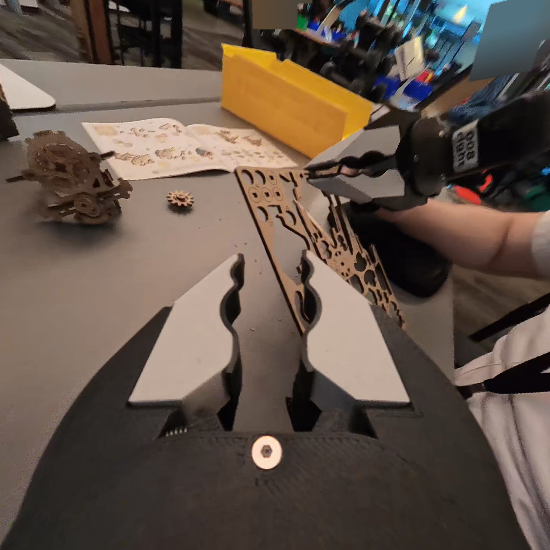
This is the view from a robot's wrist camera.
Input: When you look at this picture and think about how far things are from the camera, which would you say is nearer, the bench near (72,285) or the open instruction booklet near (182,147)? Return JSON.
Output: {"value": "bench"}
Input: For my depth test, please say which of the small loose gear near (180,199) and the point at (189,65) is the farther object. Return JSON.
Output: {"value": "point at (189,65)"}
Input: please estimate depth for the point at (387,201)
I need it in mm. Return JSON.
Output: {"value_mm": 242}
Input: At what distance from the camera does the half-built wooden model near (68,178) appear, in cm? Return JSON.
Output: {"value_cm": 20.0}
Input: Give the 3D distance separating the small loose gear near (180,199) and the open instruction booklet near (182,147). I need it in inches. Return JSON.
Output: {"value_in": 5.1}
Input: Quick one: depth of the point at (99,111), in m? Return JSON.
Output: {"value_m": 0.380}
